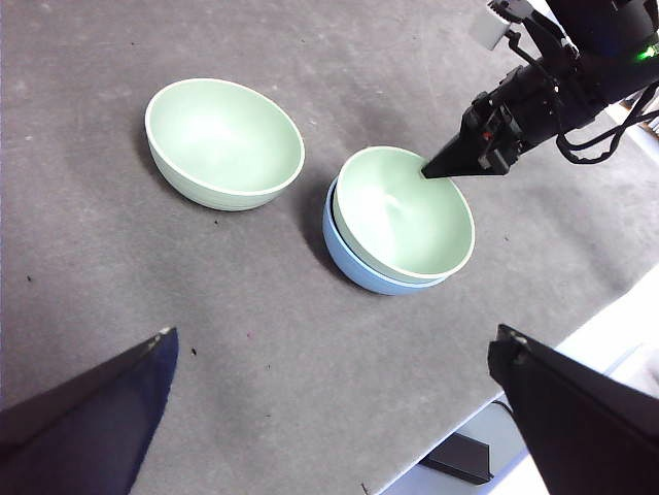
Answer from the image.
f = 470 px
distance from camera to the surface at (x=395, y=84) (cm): 68
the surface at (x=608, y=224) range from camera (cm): 69
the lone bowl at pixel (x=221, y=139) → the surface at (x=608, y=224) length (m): 0.57
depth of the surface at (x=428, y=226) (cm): 48
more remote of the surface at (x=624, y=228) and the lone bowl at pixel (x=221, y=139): surface at (x=624, y=228)
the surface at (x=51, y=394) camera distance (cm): 9
